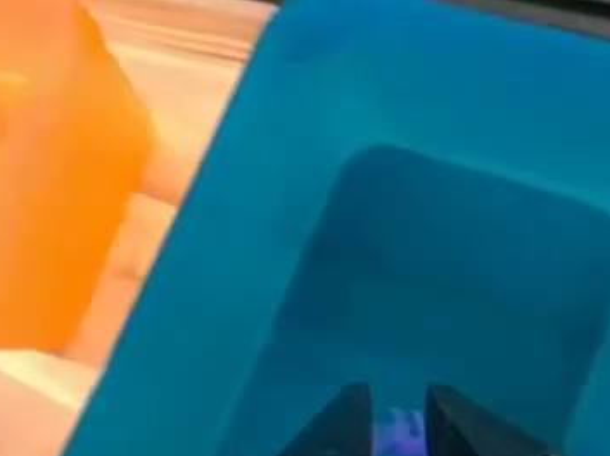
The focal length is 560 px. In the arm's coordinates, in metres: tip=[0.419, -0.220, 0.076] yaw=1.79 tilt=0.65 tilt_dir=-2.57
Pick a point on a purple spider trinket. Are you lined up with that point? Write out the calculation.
Purple spider trinket: at (394, 436)
Going straight down, the gripper lands at: (447, 422)
Offset right in the image ≈ -0.017 m
Offset up in the image ≈ -0.004 m
Image right, in the arm's axes = (cos(yaw), sin(yaw)) = (cos(1.79), sin(1.79)) = (-0.217, 0.976)
Image up, in the arm's axes = (-sin(yaw), cos(yaw)) = (-0.976, -0.217)
Move = offset right * image right + offset up * image up = -0.017 * (-0.217, 0.976) + (-0.004) * (-0.976, -0.217) = (0.008, -0.016) m
Goal = tip + move = (0.419, -0.220) + (0.008, -0.016) = (0.427, -0.236) m
Length of the move = sqrt(0.008^2 + (-0.016)^2) = 0.018 m
Lined up (within 0.02 m)? 0.018 < 0.02, so yes
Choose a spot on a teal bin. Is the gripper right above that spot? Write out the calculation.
Teal bin: at (481, 258)
Going straight down, the gripper lands at: (447, 422)
Offset right in the image ≈ 0.014 m
Offset up in the image ≈ 0.055 m
Image right, in the arm's axes = (cos(yaw), sin(yaw)) = (cos(1.79), sin(1.79)) = (-0.217, 0.976)
Image up, in the arm's axes = (-sin(yaw), cos(yaw)) = (-0.976, -0.217)
Move = offset right * image right + offset up * image up = 0.014 * (-0.217, 0.976) + 0.055 * (-0.976, -0.217) = (-0.057, 0.002) m
Goal = tip + move = (0.419, -0.220) + (-0.057, 0.002) = (0.362, -0.218) m
Length of the move = sqrt((-0.057)^2 + 0.002^2) = 0.057 m
Lined up (within 0.02 m)? 0.057 >= 0.02, so no
